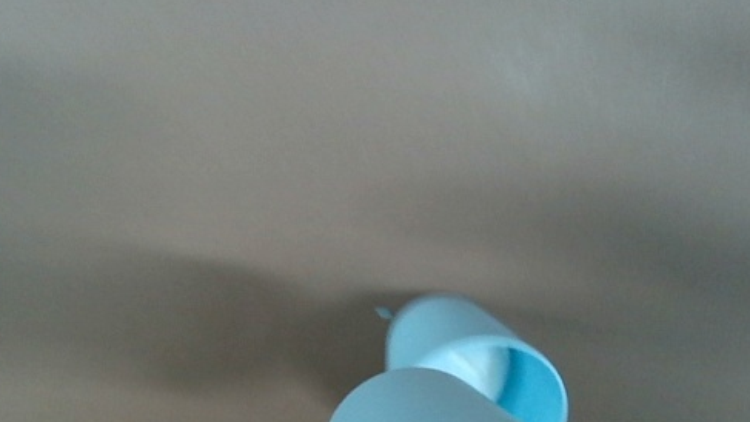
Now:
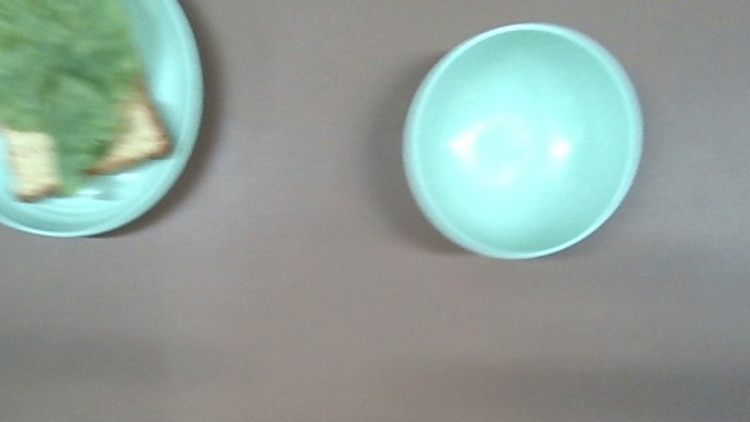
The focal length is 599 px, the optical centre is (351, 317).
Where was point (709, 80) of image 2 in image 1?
out of view
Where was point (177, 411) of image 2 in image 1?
out of view
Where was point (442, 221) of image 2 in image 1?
out of view
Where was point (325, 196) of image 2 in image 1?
out of view
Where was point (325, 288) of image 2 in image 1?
out of view
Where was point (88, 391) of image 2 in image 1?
out of view
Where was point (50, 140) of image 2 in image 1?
out of view
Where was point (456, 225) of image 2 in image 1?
out of view
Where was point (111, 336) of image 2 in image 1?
out of view
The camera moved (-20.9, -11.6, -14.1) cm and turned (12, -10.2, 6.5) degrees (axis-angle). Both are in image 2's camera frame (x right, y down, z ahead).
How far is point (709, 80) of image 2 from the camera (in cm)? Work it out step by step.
Match in image 1: out of view, so can't triangulate
Depth: about 39.0 cm
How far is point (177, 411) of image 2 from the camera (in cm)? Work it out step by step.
Match in image 1: out of view, so can't triangulate
Depth: about 45.8 cm
